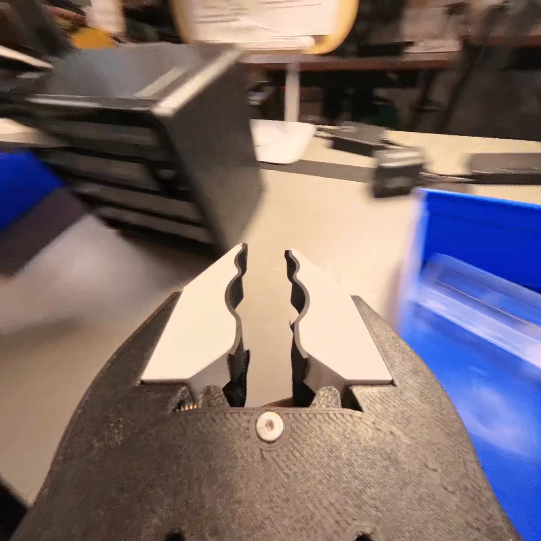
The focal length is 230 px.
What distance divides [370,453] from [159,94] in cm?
26.3

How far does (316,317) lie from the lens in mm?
84

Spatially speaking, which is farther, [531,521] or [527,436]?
[527,436]

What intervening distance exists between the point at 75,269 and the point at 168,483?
0.47m

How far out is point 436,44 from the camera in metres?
1.20

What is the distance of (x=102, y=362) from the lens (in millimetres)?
296

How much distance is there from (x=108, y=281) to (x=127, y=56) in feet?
0.99

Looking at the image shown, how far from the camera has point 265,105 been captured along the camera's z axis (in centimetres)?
188.6

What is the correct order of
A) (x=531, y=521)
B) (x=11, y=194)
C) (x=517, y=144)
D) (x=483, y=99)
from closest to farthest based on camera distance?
(x=531, y=521), (x=517, y=144), (x=11, y=194), (x=483, y=99)

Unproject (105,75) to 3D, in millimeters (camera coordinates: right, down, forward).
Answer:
(-174, -206, 239)

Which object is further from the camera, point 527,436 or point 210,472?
point 527,436

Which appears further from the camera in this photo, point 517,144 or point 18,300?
point 517,144

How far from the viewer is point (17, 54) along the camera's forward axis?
24.6 cm

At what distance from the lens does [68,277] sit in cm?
38.1

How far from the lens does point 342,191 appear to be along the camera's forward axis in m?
0.41

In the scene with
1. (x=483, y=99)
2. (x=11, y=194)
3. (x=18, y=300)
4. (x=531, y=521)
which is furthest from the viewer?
(x=483, y=99)

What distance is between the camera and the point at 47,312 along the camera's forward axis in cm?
34.8

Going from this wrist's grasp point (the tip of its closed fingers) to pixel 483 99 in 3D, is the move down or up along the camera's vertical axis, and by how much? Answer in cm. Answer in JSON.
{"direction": "up", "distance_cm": 156.3}

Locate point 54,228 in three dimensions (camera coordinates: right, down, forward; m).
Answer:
(-0.434, -0.085, 0.455)

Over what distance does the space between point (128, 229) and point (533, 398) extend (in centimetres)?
57.1

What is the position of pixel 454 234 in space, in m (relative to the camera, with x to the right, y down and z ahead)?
(0.220, -0.044, 0.271)

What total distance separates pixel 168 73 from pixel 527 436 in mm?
477

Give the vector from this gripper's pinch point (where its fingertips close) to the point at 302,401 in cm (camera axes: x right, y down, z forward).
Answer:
(3.6, 15.5, 9.0)

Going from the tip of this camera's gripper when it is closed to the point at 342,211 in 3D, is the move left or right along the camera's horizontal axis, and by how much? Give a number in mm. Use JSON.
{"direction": "right", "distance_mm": 125}

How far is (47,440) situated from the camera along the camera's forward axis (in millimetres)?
254

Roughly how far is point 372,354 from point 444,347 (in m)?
0.25

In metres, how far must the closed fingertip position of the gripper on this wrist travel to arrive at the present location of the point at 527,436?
0.29
